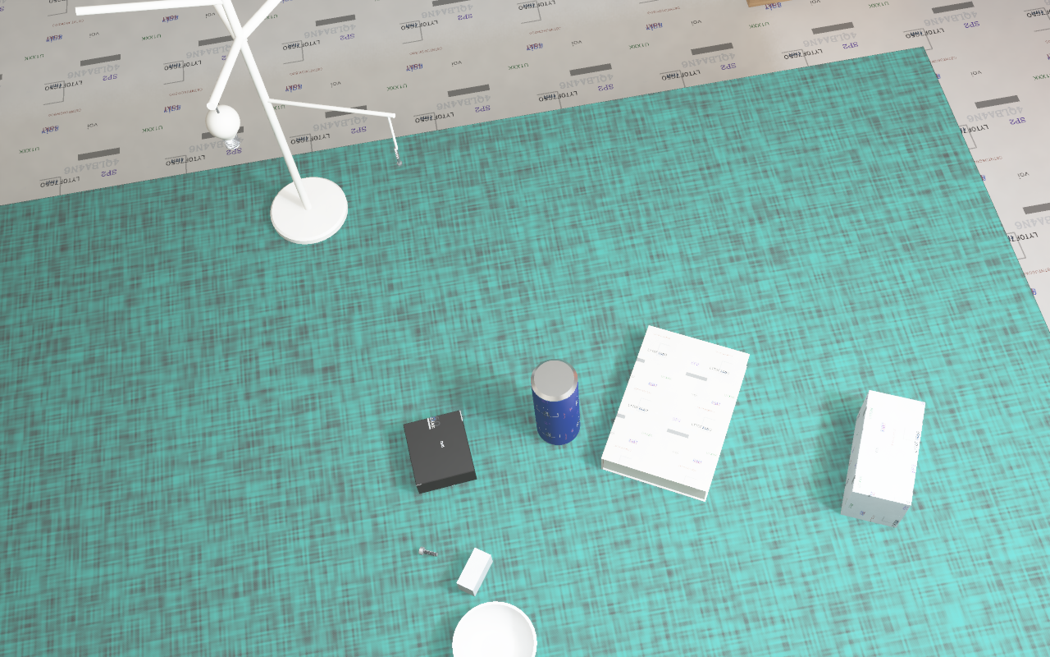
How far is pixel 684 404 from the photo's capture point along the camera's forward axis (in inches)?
54.16

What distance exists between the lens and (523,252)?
1532mm

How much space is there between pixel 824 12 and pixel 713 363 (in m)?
1.424

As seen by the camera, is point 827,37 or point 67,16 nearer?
point 827,37

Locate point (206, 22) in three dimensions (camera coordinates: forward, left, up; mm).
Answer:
(2642, 729, 699)

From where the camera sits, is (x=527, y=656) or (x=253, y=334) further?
(x=253, y=334)

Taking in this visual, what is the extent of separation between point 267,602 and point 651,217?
69.2 cm

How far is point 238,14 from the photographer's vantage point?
2648 millimetres

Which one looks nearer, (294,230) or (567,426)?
(567,426)

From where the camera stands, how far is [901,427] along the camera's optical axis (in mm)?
1298

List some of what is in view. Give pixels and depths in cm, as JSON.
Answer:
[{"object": "can", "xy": [556, 401], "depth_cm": 128.2}, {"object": "box", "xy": [440, 452], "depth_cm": 137.1}]

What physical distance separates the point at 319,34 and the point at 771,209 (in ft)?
4.656

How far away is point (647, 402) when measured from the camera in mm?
1380

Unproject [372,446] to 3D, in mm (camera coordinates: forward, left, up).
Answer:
(1412, 187, -144)

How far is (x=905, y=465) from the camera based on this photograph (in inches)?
50.27

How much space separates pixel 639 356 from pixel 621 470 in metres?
0.142

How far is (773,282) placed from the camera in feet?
4.874

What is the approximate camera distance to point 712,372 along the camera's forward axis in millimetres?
1393
